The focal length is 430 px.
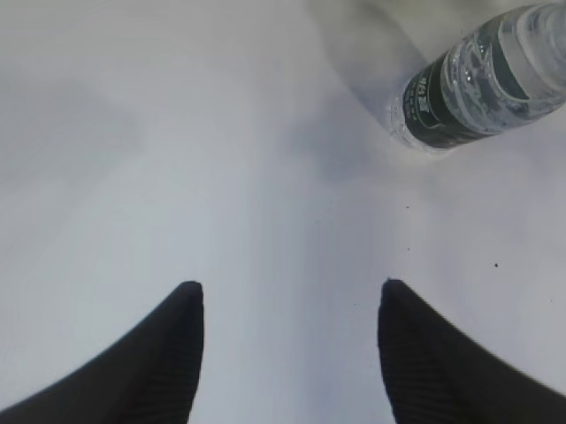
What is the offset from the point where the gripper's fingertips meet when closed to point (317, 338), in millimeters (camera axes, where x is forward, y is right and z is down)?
(201, 23, 72)

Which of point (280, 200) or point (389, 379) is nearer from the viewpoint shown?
point (389, 379)

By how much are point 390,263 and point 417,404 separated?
0.813 ft

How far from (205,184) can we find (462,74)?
0.593 ft

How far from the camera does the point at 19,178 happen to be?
298mm

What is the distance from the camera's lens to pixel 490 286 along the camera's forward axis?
342 mm

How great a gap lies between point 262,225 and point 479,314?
0.601 feet

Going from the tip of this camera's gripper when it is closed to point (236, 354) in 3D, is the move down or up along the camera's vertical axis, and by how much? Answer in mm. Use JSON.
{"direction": "down", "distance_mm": 81}

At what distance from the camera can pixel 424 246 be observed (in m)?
0.336

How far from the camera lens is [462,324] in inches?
13.31

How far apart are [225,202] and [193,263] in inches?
1.94

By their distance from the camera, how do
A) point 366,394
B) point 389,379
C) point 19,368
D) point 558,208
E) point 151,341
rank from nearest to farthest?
point 151,341 → point 389,379 → point 19,368 → point 366,394 → point 558,208

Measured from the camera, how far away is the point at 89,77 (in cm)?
30.7

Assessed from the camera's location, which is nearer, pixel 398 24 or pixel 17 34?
pixel 17 34

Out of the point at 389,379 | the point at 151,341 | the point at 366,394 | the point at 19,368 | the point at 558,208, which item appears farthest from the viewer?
the point at 558,208

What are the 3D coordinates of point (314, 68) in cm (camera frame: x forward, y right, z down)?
(33.0, 2.3, -9.8)

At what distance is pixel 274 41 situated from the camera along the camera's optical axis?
0.326 meters

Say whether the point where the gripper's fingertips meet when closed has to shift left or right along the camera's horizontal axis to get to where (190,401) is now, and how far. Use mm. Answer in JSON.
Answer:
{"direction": "left", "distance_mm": 25}

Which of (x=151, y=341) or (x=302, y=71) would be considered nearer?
(x=151, y=341)

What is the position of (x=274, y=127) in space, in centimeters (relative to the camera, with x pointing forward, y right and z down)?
(32.4, -0.6, -5.2)

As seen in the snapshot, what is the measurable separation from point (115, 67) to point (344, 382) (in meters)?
0.282

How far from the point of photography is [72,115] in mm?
304

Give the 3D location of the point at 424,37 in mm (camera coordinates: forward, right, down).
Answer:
(343, 110, -125)

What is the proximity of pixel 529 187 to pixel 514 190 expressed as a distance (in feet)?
0.043

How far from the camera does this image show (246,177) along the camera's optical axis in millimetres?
319

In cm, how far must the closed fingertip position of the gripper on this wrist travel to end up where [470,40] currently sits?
19.0

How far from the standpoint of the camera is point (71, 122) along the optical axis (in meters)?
0.304
